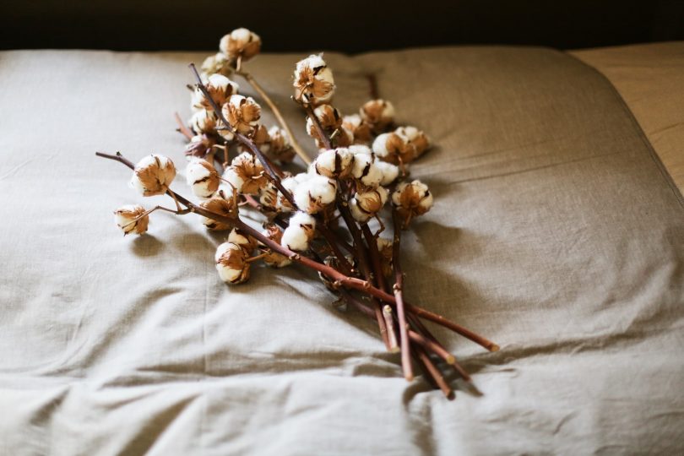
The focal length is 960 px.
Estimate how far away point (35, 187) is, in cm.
99.6
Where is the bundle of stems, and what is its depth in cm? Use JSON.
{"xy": [333, 245], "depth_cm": 94.6}
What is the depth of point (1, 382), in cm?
85.8
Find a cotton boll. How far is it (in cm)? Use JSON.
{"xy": [313, 81], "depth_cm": 97.2}
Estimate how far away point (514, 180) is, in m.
1.06
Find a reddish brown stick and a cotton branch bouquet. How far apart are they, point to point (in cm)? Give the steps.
Reddish brown stick: pixel (322, 267), depth ≈ 92.1 cm
Cotton branch bouquet: pixel (306, 198), depth ≈ 90.9 cm
Gap in the image plane ≈ 6.7 cm
Depth gap = 92.1 − 90.9 = 1.2 cm
Straight-line distance = √(gap in the image plane² + depth gap²) = √(6.7² + 1.2²) = 6.8 cm
